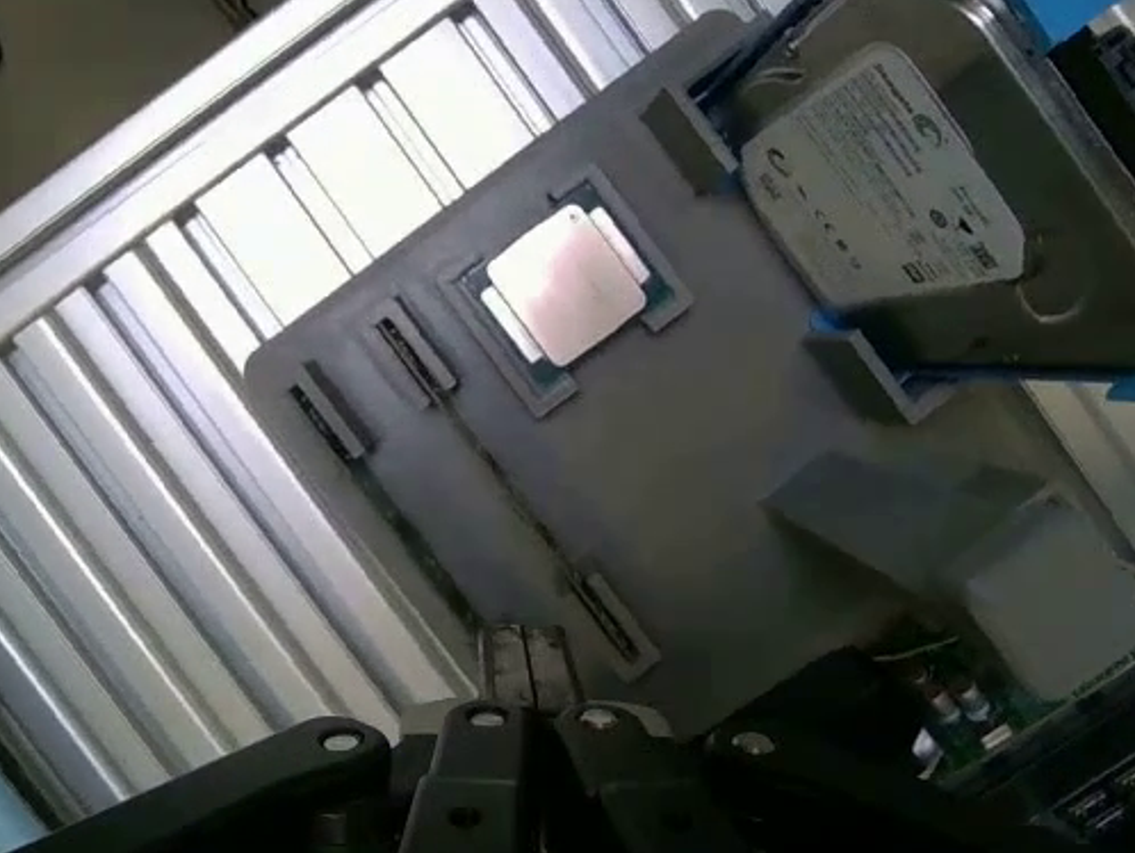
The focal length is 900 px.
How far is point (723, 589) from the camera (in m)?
0.307
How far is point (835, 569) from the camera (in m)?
0.306
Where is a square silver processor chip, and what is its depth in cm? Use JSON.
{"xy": [570, 288], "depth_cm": 29.1}
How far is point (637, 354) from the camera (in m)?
0.304
